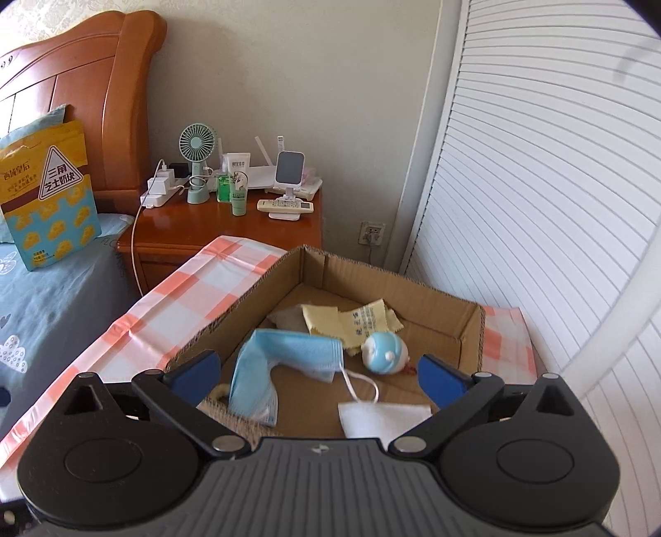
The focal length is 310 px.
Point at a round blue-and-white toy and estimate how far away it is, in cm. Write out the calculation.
Pixel: (384, 351)
Edge pixels: (362, 353), (408, 353)
Size in pixels = 408 - 362 = 46 px
Physical size ~ 4.8 cm
Distance = focal length * physical size / size in pixels = 310 * 4.8 / 46 = 32.3 cm
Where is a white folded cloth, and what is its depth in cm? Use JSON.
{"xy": [384, 417], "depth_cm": 24.7}
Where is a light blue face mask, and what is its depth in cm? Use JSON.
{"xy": [285, 355], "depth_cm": 29.5}
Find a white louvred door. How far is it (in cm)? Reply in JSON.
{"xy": [537, 206], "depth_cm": 40.9}
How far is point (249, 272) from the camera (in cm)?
46.1
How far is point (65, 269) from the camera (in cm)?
52.5
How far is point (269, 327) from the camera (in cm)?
36.0
